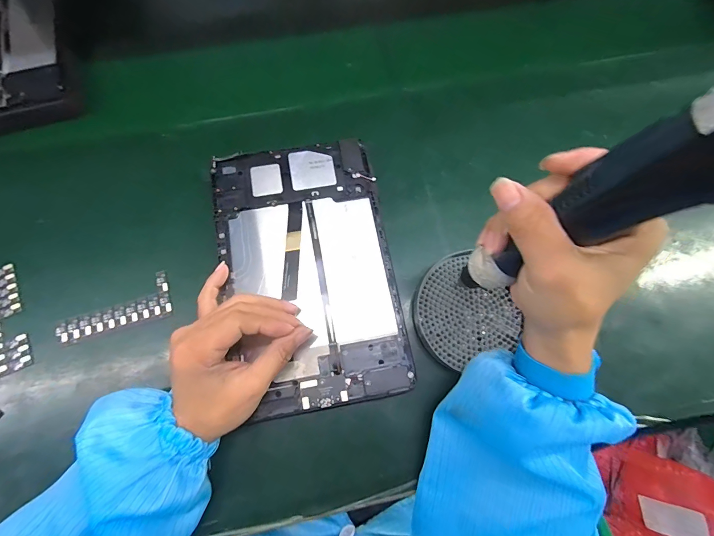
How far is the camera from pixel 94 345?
0.302 m

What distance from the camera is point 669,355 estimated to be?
0.319m

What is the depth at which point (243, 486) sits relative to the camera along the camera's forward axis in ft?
0.930

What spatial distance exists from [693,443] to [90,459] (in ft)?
2.347

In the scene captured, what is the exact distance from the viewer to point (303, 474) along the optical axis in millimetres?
288

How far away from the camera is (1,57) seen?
0.366 meters

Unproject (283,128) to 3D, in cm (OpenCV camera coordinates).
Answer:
(-8.1, -15.5, 37.4)

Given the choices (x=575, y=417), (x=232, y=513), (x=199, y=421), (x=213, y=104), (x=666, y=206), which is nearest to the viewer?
(x=666, y=206)

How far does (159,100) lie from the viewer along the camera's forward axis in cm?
36.4

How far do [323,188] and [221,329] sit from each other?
16.4 centimetres

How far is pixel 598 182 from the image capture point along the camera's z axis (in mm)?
158

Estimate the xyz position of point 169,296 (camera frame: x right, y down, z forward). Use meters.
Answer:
(-0.175, 0.026, 0.316)

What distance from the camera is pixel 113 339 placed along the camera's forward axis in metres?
0.305

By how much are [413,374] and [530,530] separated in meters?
0.127

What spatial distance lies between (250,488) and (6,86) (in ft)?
1.538

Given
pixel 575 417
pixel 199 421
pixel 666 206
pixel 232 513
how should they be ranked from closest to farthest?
pixel 666 206 → pixel 575 417 → pixel 199 421 → pixel 232 513

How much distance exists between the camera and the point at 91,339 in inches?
11.94

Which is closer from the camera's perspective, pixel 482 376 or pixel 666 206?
pixel 666 206

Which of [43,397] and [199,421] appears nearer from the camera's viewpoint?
[199,421]

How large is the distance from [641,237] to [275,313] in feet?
0.752

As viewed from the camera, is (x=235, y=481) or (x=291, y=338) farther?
(x=235, y=481)

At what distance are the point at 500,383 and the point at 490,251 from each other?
88 mm

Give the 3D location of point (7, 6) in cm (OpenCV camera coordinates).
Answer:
(-40.3, -30.1, 38.9)
